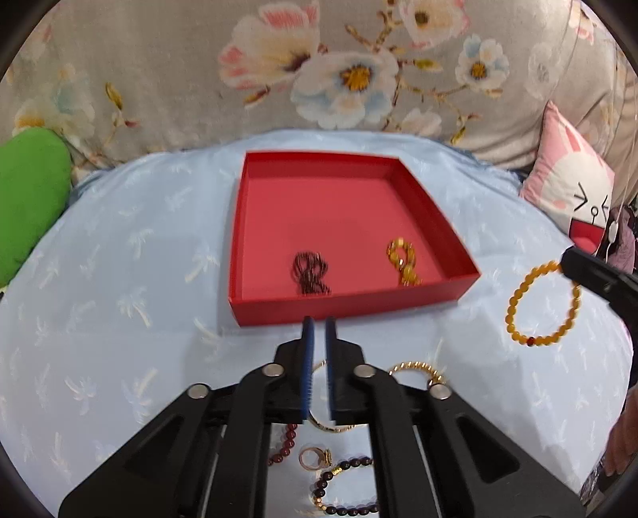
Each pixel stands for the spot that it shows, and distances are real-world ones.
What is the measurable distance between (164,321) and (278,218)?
0.594ft

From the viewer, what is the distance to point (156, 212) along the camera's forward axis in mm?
276

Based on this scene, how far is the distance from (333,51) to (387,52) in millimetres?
109

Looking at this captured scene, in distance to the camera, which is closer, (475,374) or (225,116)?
(475,374)

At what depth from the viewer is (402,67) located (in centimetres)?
36.5

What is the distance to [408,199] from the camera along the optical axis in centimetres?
34.3

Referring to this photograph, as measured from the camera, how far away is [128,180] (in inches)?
12.10

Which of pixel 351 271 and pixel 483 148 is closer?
pixel 351 271

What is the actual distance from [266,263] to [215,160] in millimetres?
239

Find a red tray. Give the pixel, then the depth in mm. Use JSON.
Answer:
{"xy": [279, 309], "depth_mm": 185}

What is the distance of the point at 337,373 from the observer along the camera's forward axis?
7.8 cm

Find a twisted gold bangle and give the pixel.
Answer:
(417, 366)

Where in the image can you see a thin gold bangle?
(330, 424)

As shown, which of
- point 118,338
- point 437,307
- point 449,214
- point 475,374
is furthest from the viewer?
point 449,214

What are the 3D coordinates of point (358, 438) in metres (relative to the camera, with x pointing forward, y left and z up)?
(0.149, -0.030, -0.138)

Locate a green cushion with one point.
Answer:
[27, 207]

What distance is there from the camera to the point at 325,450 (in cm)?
14.1

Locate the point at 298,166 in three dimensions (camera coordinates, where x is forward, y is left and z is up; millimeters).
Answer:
(347, 31, 138)

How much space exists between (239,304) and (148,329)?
0.342 ft

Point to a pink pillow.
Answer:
(570,195)

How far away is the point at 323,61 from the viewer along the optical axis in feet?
1.122

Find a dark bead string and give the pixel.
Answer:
(311,273)

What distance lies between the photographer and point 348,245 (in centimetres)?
28.4
